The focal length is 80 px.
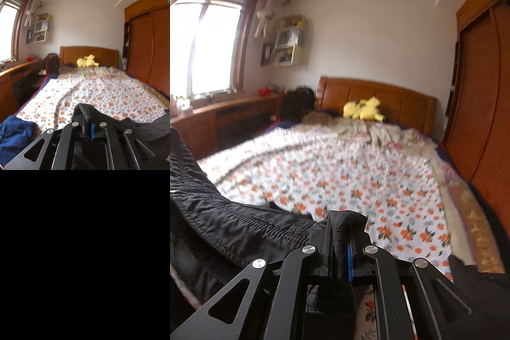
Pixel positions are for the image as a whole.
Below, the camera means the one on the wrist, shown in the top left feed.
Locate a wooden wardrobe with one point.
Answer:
(168, 52)

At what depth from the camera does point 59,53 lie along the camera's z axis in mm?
1881

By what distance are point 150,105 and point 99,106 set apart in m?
0.51

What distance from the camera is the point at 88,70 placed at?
1.60 m

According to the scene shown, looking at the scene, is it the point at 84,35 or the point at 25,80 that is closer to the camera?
the point at 25,80

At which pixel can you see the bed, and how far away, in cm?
(102, 91), 82.8 cm

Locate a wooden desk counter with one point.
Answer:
(4,78)

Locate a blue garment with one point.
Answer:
(10,136)

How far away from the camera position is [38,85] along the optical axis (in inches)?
41.88

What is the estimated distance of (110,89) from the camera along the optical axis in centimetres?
88.5

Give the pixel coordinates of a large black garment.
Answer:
(148, 128)

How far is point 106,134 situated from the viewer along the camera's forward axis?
0.06 m

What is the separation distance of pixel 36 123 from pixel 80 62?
150.8 cm

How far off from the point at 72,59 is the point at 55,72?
65.4 centimetres

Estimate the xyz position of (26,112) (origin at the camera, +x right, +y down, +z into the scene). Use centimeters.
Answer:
(-43.8, 19.6, 46.2)

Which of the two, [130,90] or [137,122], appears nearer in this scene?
[137,122]

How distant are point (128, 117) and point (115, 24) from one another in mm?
2336

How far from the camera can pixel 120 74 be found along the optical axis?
1509 millimetres

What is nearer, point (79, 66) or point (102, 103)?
point (102, 103)

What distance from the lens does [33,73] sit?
53.61 inches

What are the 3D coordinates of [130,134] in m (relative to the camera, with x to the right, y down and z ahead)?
(0.041, 0.044, 0.054)

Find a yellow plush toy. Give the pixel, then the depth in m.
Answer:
[87, 61], 1.732 m

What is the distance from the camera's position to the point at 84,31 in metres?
1.73
